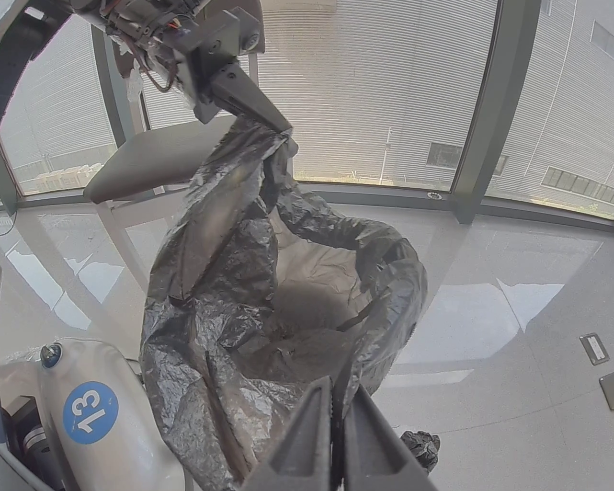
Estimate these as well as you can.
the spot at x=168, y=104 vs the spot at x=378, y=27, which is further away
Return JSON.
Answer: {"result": "spot at x=168, y=104"}
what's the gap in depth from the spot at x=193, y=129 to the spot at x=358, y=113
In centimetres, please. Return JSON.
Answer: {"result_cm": 38.5}
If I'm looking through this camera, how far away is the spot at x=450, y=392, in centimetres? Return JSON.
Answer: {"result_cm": 47.5}
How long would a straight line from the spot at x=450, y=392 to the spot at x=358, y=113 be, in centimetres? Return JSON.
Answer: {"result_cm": 99.3}
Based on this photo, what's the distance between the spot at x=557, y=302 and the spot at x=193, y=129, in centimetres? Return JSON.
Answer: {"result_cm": 127.7}
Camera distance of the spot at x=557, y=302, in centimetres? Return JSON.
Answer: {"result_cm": 62.5}
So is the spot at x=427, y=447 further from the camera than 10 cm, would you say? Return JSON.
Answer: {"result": true}
